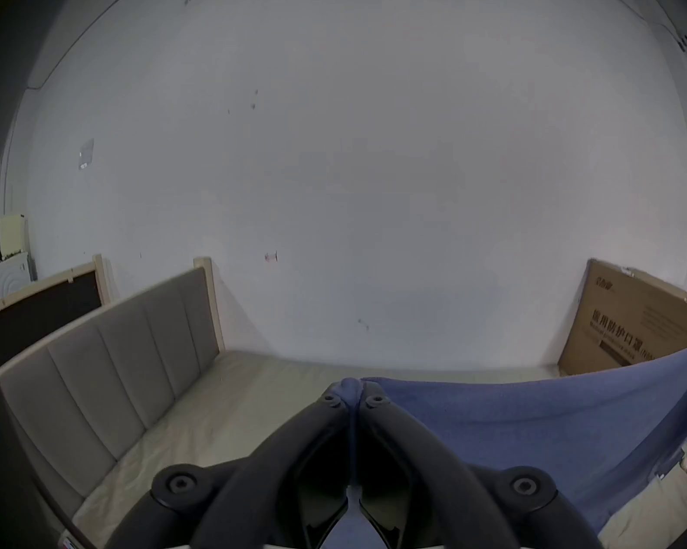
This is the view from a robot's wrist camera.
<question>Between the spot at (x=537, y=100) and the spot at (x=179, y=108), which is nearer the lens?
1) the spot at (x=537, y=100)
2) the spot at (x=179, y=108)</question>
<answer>1) the spot at (x=537, y=100)</answer>
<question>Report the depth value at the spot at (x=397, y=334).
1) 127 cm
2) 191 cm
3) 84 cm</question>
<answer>3) 84 cm</answer>
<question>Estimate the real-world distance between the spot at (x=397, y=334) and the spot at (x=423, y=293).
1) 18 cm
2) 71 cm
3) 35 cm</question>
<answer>1) 18 cm</answer>
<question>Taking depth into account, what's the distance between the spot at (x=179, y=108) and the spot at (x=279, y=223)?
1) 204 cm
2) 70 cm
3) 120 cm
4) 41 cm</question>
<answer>2) 70 cm</answer>
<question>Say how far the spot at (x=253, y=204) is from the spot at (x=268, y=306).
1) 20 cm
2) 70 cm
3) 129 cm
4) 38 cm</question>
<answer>4) 38 cm</answer>
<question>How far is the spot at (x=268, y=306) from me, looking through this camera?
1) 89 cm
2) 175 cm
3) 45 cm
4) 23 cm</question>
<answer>1) 89 cm</answer>
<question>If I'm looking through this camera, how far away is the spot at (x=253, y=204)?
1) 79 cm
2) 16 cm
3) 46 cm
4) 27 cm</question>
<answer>1) 79 cm</answer>
